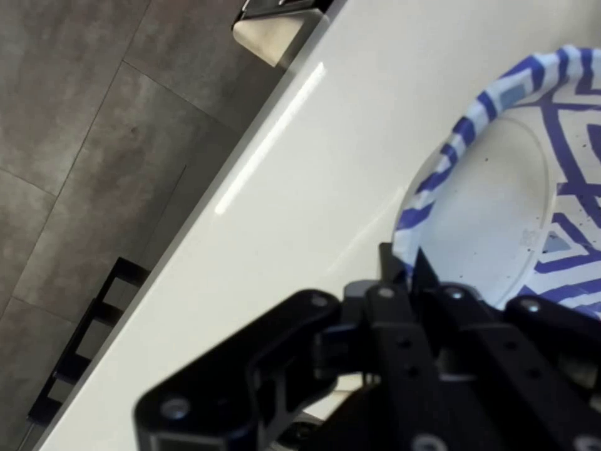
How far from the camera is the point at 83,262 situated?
140.5 centimetres

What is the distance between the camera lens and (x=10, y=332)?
1.580 metres

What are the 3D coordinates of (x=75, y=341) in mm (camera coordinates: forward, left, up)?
(626, 303, -156)

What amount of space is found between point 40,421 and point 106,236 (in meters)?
0.817

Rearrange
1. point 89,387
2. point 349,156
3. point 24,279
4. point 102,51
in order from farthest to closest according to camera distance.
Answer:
1. point 24,279
2. point 102,51
3. point 89,387
4. point 349,156

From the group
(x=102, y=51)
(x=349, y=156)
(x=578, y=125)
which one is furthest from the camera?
(x=102, y=51)

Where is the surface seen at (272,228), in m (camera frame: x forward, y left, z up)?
(0.303, 0.019, -0.002)

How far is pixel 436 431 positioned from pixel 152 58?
113.9cm

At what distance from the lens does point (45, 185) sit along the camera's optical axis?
126.0 centimetres

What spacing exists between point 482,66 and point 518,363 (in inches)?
7.70

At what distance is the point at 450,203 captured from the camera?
177mm

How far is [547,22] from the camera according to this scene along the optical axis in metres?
0.229

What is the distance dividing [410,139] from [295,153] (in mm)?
68

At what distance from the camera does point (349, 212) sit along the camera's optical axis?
29.6 cm

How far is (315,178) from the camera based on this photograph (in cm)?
28.2

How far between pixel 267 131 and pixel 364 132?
0.182 feet

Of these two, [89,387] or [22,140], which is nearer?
[89,387]

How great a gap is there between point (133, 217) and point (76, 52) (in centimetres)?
44.7

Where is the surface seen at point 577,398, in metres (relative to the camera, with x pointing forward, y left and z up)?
(0.078, -0.048, -0.030)

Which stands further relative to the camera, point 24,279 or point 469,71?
point 24,279

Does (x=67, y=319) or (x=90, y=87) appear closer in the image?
(x=90, y=87)

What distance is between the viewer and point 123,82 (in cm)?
110.1

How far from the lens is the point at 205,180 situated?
1241mm
